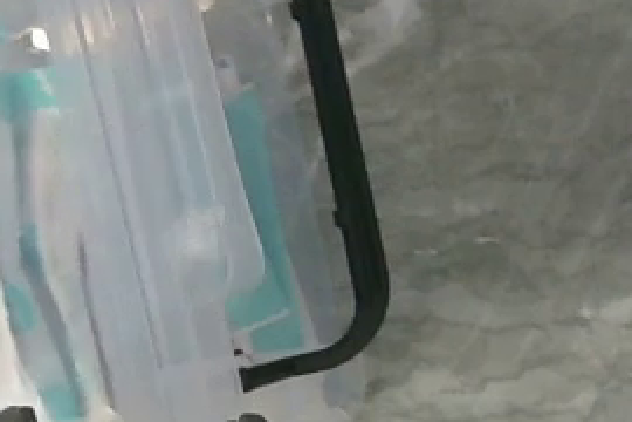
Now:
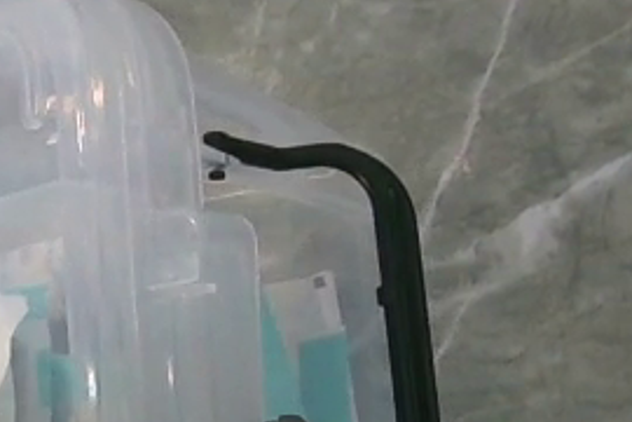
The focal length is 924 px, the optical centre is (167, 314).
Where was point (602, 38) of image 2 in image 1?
out of view
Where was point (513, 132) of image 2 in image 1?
out of view
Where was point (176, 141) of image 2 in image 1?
out of view
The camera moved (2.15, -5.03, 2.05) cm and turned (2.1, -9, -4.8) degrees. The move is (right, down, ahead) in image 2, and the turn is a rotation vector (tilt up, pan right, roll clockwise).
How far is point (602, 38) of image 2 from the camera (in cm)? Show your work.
Same point in image 1: out of view, so can't triangulate
Depth by eye ≈ 22.2 cm
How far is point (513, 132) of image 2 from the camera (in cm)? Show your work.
Same point in image 1: out of view, so can't triangulate
Depth by eye ≈ 23.4 cm
